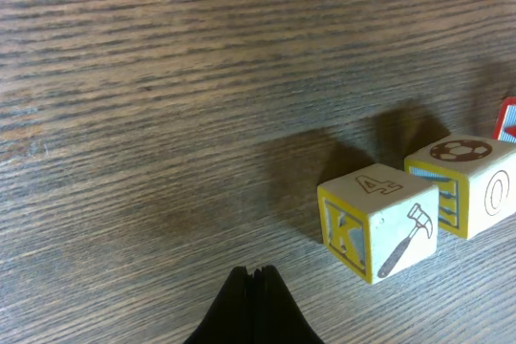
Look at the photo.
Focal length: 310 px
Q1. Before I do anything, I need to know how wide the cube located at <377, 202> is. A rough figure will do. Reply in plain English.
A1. The cube located at <377, 202> measures 4 cm across.

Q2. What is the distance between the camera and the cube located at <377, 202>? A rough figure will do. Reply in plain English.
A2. Looking through the camera, the cube located at <377, 202> is about 10 cm away.

